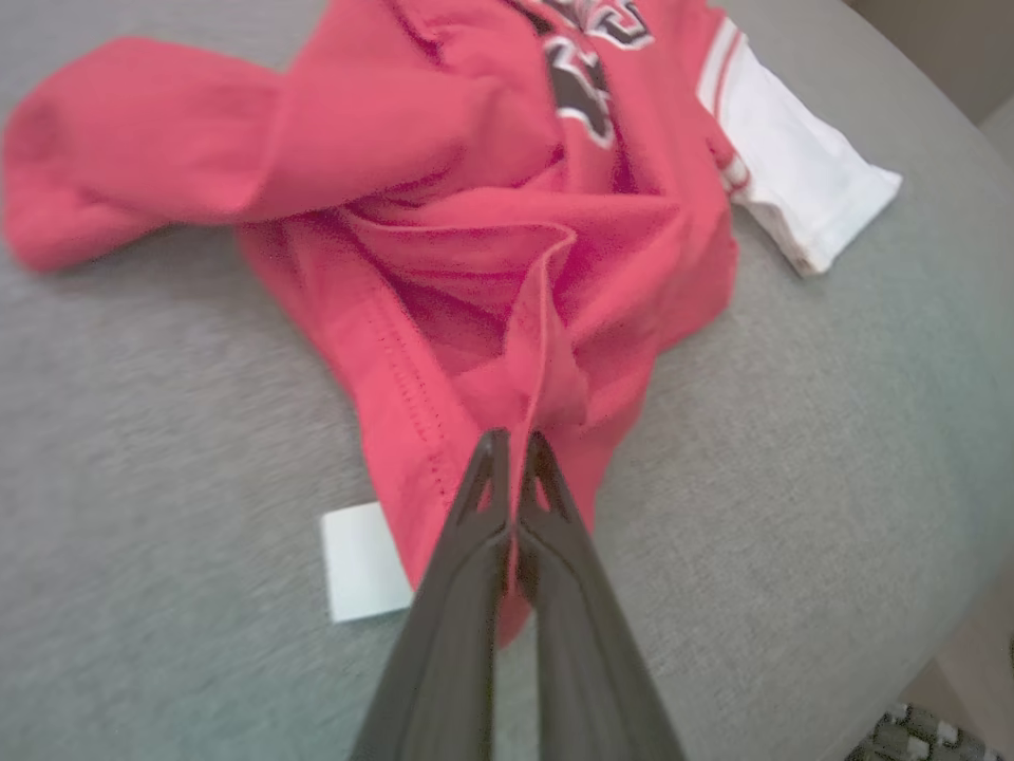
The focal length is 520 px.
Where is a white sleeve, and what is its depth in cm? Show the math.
Position in the image: (813, 191)
Endpoints: (698, 85), (858, 232)
Size in pixels = sqrt((858 - 698)^2 + (232 - 85)^2) = 217 px
Actual size ≈ 9.9 cm
Distance = focal length * actual size / size in pixels = 520 * 9.9 / 217 = 23.7 cm
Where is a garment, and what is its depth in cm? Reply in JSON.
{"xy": [466, 181], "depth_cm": 13.7}
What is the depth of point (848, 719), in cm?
16.9
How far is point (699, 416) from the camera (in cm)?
17.0
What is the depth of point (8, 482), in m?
0.108
